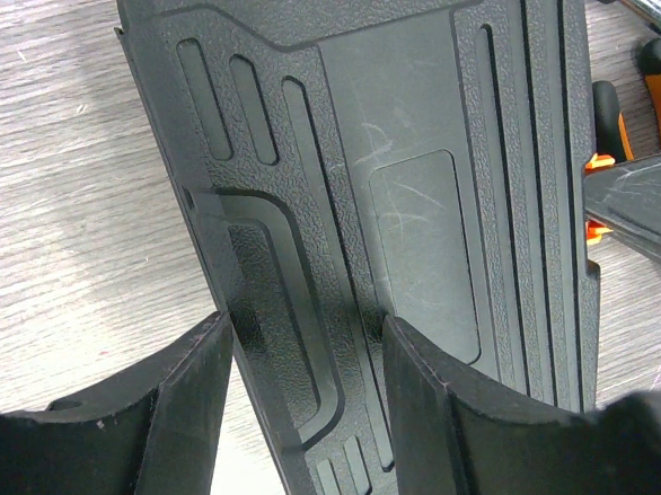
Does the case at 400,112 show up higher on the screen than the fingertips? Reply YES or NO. YES
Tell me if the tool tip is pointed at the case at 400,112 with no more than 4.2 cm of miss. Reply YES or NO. NO
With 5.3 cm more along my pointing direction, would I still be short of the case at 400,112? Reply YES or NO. NO
